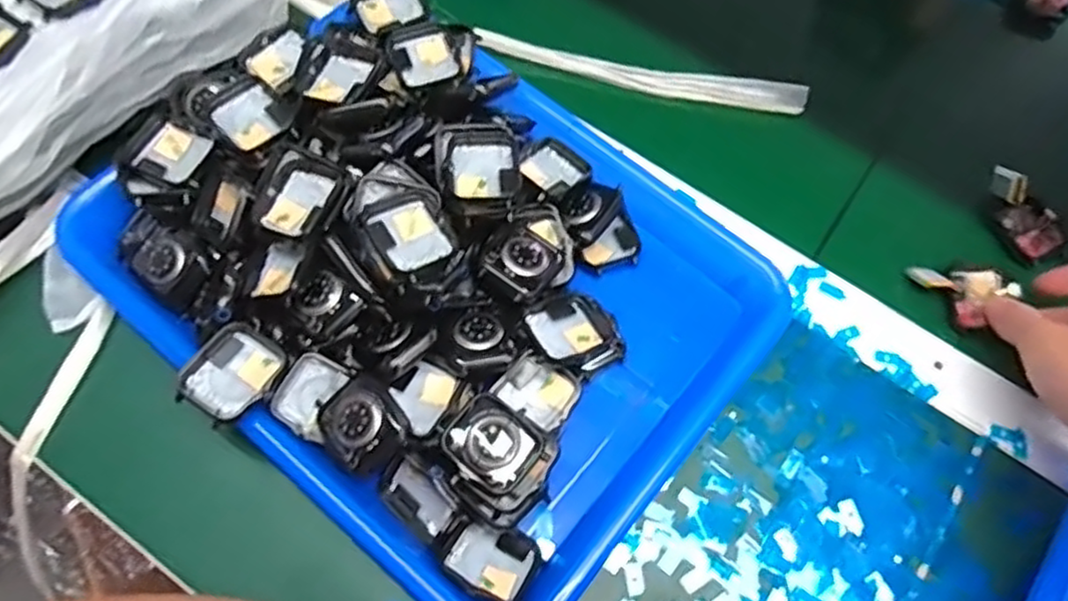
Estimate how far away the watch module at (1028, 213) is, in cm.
43.5
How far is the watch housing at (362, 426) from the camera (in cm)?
33.0
